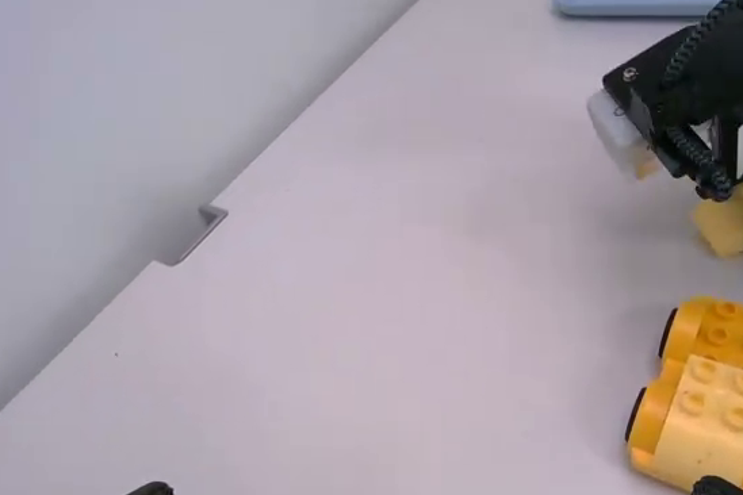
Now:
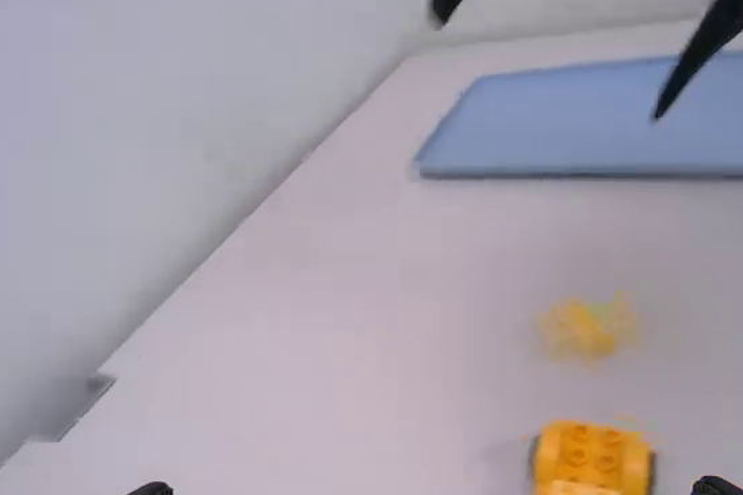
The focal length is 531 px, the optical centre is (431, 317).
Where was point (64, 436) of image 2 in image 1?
[180, 262]
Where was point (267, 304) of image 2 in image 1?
[379, 148]
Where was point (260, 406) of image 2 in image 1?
[368, 249]
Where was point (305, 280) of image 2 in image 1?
[420, 125]
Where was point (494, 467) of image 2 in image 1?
[616, 337]
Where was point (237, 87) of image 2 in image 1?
out of view
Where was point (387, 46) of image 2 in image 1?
out of view
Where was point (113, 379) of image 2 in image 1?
[224, 213]
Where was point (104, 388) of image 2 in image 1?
[217, 221]
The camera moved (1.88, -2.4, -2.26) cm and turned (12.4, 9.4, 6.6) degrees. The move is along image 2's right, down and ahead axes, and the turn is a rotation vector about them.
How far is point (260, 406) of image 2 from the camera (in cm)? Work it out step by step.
Match in image 1: (368, 249)
Lens distortion: small
Corrected for the turn = (368, 249) rotated by (-12.4, -9.4, -6.6) degrees = (276, 377)
Parallax in y = 377 - 406 = -29 px
Pixels from centre = 377 - 317 = 60 px
Depth = (focal length * move down - pixels from centre * move ahead) / parallax = (531 * (-2.4) - 60 * (-2.26)) / (-29) = (-1274.4 - (-135.6)) / (-29) = -1138.8 / (-29) = 39.3 cm
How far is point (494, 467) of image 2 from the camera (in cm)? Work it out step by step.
Match in image 1: (616, 337)
Lens distortion: small
Corrected for the turn = (616, 337) rotated by (-12.4, -9.4, -6.6) degrees = (534, 435)
Parallax in x = 534 - 494 = 40 px
Pixels from centre = 534 - 431 = 103 px
Depth = (focal length * move right - pixels from centre * move ahead) / parallax = (531 * 1.88 - 103 * (-2.26)) / 40 = (998.28 - (-232.78)) / 40 = 1231.06 / 40 = 30.8 cm
